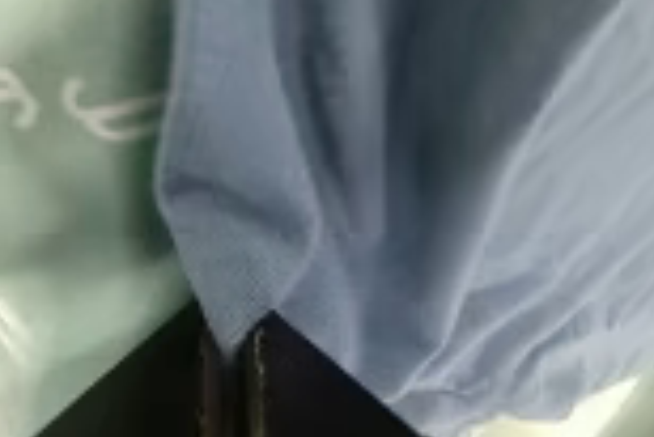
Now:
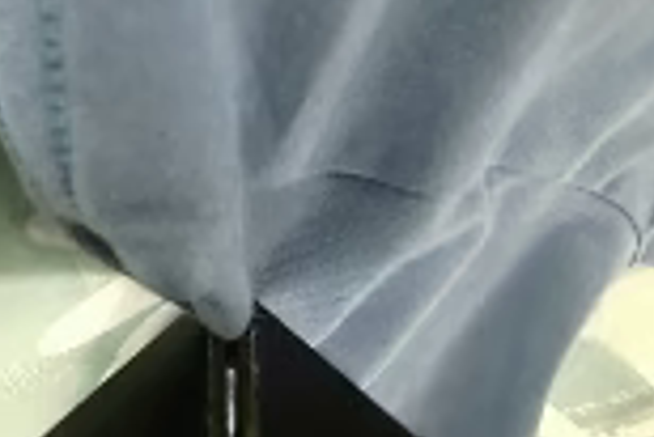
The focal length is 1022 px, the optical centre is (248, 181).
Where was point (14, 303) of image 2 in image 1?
out of view
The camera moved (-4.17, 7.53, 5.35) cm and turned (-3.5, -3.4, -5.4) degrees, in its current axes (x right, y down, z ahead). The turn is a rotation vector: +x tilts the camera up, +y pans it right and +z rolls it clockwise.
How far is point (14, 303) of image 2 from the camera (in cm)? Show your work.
Match in image 1: out of view, so can't triangulate
Estimated depth ≈ 15.4 cm
